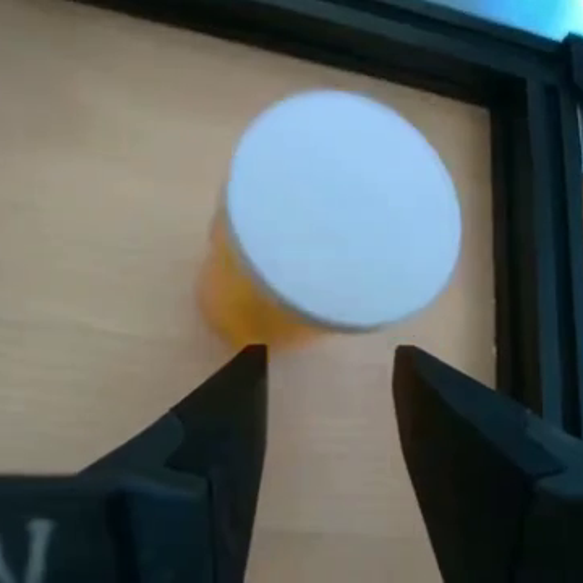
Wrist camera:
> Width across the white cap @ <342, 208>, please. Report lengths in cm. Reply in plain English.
Approximately 4.4 cm.
